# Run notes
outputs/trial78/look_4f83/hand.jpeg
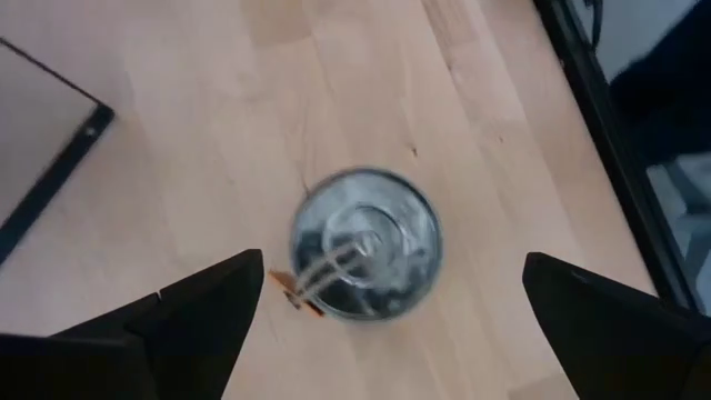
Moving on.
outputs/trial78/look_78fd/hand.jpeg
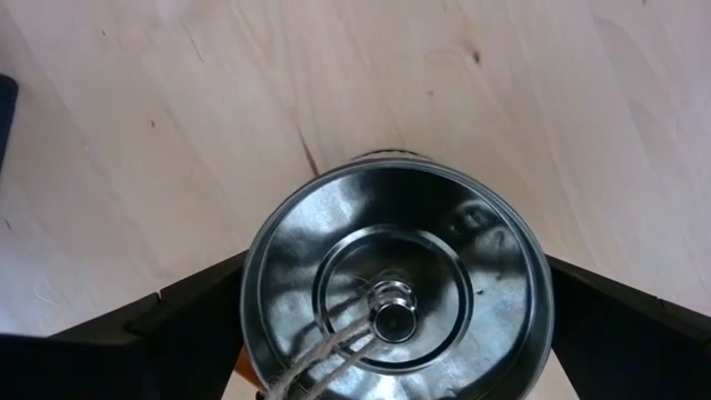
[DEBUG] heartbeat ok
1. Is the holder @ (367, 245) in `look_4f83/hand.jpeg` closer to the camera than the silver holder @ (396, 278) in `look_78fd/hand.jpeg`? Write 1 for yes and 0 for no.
0
